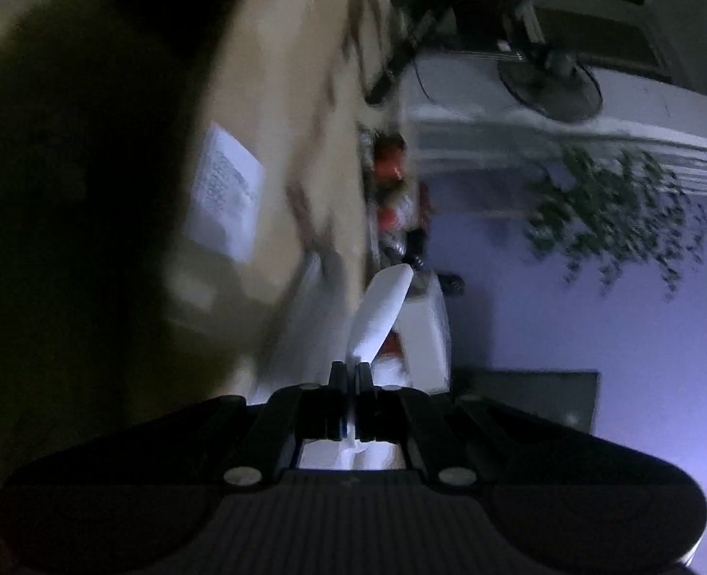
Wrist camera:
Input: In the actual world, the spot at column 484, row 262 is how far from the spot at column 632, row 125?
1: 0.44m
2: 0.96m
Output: 2
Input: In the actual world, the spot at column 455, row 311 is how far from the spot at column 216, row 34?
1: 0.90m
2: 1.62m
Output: 2
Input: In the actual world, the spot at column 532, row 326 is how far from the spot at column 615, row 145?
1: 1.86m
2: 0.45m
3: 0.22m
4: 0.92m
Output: 4
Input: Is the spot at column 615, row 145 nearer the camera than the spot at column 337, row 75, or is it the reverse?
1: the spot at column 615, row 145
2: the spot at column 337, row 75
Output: 2
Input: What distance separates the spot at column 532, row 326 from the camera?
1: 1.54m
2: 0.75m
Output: 1
